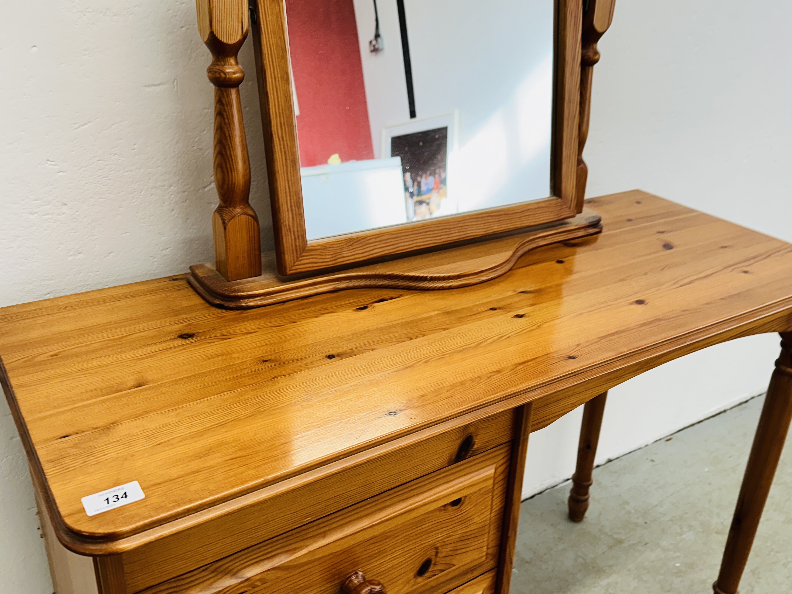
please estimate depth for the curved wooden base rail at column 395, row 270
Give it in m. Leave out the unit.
1.138
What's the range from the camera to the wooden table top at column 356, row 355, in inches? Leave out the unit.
38.7
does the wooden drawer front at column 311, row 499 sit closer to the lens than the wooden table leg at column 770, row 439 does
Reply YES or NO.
YES
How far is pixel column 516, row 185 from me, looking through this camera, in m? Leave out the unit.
1.258
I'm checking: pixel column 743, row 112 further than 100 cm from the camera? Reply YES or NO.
YES
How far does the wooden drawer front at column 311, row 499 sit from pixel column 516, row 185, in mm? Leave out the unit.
568
